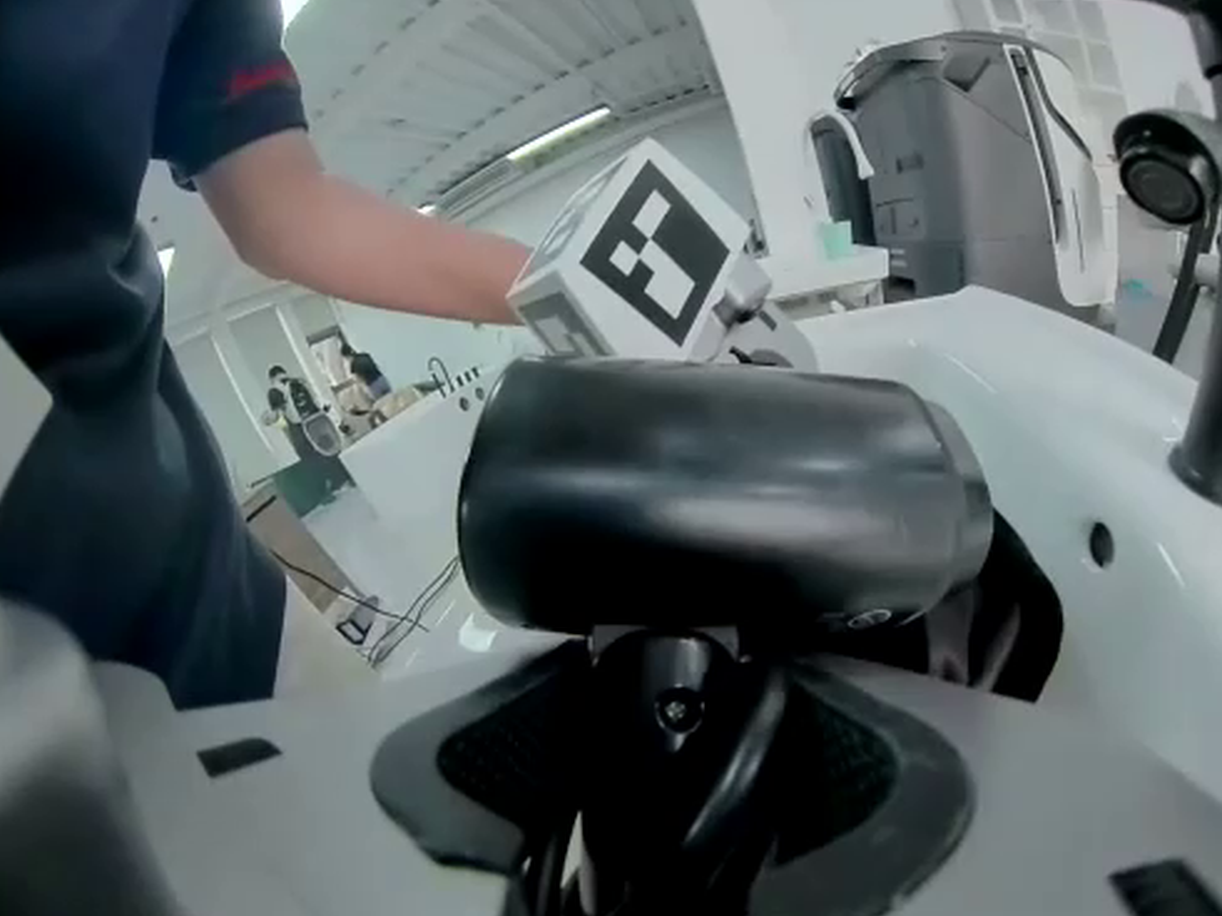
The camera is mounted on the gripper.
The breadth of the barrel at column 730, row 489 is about 6.5 centimeters.
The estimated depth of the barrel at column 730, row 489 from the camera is 8.0 centimeters.
